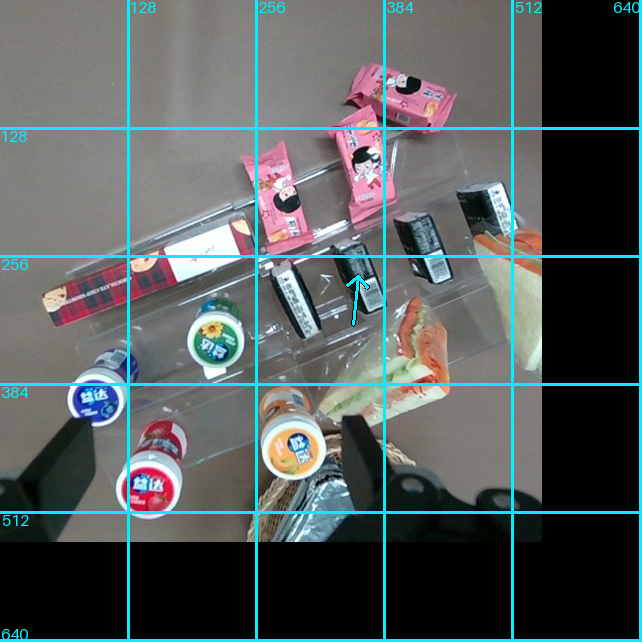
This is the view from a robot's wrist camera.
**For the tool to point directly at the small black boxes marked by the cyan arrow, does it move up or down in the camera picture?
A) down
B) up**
B) up

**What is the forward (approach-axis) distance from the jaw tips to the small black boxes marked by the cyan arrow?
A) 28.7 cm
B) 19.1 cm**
A) 28.7 cm

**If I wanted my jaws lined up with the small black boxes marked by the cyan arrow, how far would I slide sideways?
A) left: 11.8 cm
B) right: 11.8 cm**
B) right: 11.8 cm

